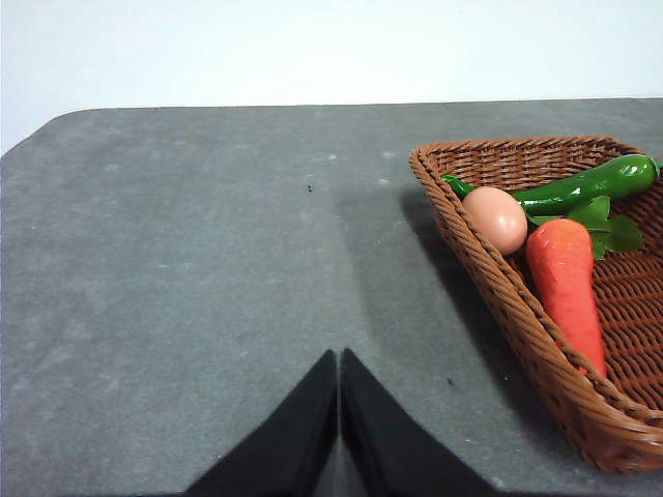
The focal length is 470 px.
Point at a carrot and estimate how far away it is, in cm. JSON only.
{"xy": [567, 285], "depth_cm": 27.6}
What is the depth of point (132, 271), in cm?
35.7
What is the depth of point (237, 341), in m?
0.30
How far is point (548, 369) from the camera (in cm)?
20.3
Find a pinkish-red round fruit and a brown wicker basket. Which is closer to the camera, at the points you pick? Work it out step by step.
Pinkish-red round fruit: at (496, 217), depth ≈ 33.2 cm
Brown wicker basket: at (497, 281), depth ≈ 24.7 cm
Depths: 24.7 < 33.2
Answer: brown wicker basket
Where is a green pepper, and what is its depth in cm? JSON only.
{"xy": [591, 183], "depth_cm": 37.1}
